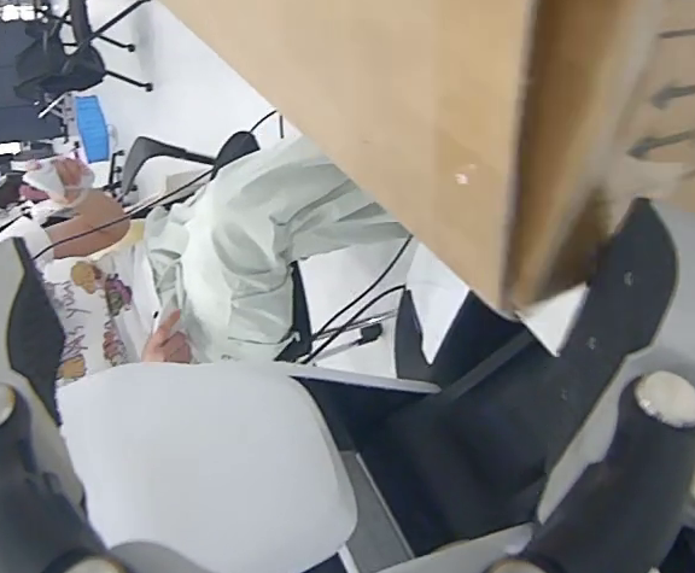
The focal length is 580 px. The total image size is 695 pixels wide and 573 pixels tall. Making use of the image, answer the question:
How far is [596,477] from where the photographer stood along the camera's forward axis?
2.86 inches

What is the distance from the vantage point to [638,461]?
0.235ft

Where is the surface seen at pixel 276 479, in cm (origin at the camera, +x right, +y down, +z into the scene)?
(-5.0, 12.6, 39.7)

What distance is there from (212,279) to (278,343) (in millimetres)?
149

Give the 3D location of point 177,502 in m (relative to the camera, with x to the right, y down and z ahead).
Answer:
(-0.105, 0.129, 0.359)

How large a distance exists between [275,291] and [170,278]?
162 millimetres

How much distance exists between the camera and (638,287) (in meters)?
0.091

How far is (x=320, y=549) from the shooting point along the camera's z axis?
393 mm

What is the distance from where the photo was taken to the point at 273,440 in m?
0.415

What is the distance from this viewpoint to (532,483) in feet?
2.219

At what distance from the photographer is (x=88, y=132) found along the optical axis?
3.846m

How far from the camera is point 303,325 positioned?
0.958 metres

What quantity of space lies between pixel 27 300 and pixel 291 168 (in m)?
0.649

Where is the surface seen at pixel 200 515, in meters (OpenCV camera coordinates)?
(-0.091, 0.136, 0.360)

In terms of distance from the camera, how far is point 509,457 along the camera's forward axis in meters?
0.698

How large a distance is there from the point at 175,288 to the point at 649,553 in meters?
0.850
